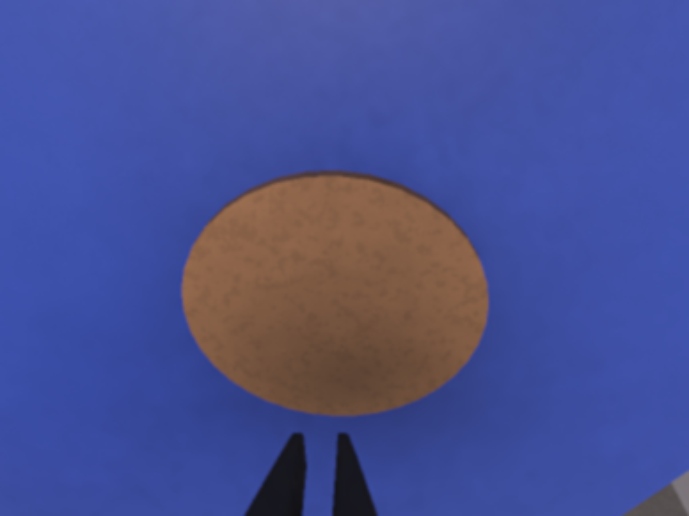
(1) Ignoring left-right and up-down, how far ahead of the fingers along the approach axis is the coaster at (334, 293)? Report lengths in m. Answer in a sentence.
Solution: Counting only the direction the gripper points, the coaster at (334, 293) is ahead of the jaw tips by 0.048 metres.
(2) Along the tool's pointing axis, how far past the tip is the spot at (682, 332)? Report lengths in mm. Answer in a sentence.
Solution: The axial distance from the jaws to the spot at (682, 332) is 52 millimetres.
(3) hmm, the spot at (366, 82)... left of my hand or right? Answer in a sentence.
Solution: Horizontally, the spot at (366, 82) is offset from the gripper to the right.
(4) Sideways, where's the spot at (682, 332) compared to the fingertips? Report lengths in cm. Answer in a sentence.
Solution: The left/right gap between the gripper fingers and the spot at (682, 332) measures 11.7 centimetres to the right.
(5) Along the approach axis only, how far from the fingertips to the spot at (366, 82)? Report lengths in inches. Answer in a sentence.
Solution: The approach-axis offset between the TCP and the spot at (366, 82) is 2.1 inches.
